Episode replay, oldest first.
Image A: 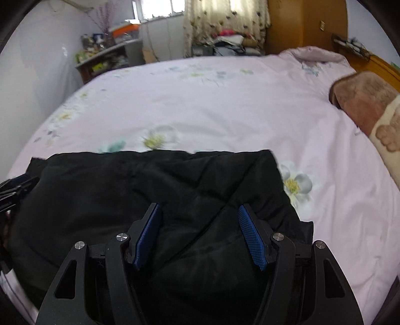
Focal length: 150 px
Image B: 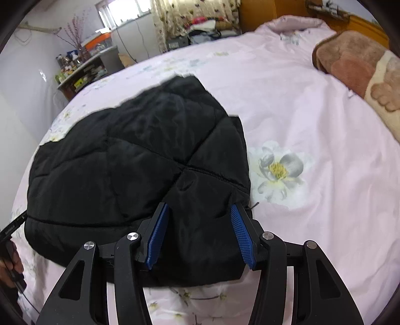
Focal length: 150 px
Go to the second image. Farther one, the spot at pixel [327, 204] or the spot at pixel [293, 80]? spot at pixel [293, 80]
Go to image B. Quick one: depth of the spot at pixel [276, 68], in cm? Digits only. 35.2
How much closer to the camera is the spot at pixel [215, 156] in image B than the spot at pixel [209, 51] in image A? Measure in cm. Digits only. 104.9
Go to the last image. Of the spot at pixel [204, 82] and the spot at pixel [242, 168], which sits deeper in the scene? spot at pixel [204, 82]
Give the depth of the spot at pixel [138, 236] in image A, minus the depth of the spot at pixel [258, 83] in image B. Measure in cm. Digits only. -23.9
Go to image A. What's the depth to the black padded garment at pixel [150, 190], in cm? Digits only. 13.4
